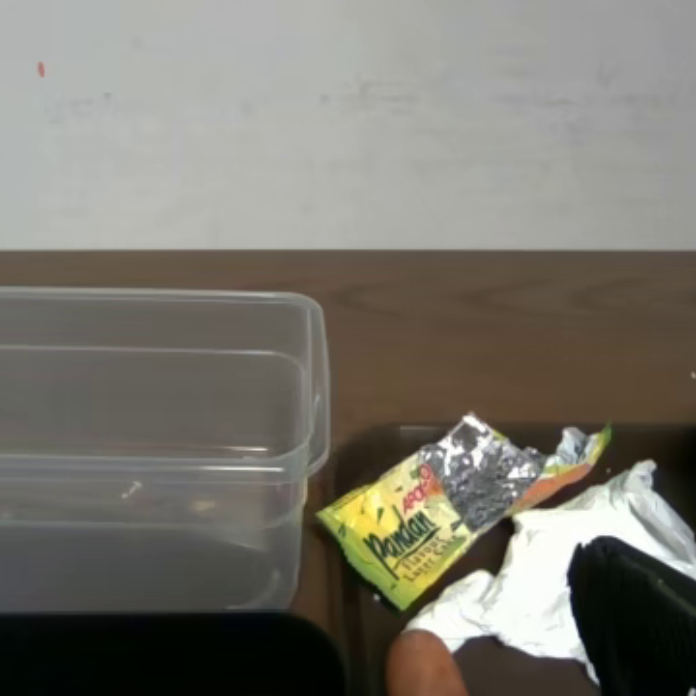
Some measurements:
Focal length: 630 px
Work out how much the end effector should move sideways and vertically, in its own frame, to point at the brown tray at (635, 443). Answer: right by 0.205 m; down by 0.136 m
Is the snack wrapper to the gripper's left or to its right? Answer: right
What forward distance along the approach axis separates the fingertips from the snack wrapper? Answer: 0.167 m
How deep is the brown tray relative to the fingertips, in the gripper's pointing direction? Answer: 0.230 m
